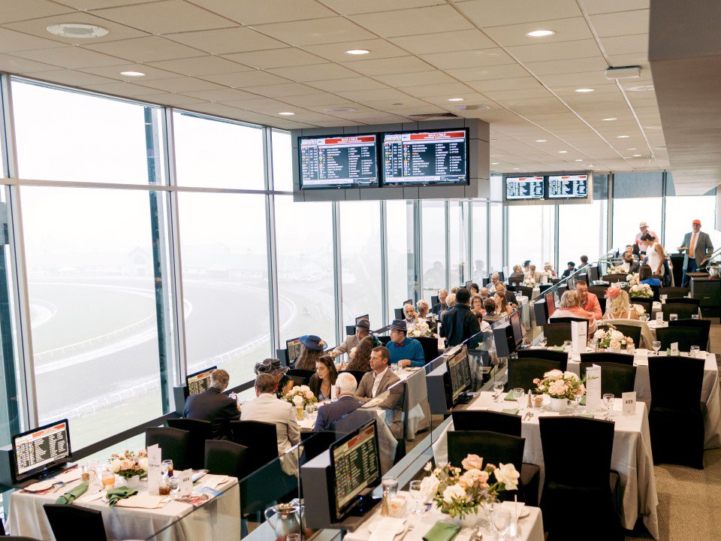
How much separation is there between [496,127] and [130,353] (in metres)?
6.38

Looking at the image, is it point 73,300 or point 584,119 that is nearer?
point 73,300

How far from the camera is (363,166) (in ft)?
31.2

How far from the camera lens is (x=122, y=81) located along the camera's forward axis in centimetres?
662

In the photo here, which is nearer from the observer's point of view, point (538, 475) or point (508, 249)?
point (538, 475)

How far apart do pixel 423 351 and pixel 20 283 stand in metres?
4.69

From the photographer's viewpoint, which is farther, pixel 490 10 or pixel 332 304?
pixel 332 304

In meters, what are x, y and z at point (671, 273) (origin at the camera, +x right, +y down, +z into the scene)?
(7.60, 0.08, 16.41)

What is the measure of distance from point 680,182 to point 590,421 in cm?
1440

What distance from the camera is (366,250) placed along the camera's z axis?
1416cm

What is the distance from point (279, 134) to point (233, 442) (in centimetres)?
665

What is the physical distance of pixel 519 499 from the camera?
453cm

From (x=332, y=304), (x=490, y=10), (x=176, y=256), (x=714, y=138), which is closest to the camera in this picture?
(x=490, y=10)

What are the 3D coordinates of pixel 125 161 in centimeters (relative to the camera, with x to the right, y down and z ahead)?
(-276, -127, 789)

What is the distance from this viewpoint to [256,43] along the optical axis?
17.0 ft

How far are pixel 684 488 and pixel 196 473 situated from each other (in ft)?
14.0

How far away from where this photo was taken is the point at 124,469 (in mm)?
5074

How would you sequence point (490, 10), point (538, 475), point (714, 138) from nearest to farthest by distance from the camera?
point (490, 10), point (538, 475), point (714, 138)

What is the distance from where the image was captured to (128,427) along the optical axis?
7.97 meters

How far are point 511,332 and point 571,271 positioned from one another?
36.9ft

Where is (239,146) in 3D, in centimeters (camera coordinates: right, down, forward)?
(-180, -184, 1002)

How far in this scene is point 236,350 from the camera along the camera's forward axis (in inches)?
396

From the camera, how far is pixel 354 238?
1352 cm
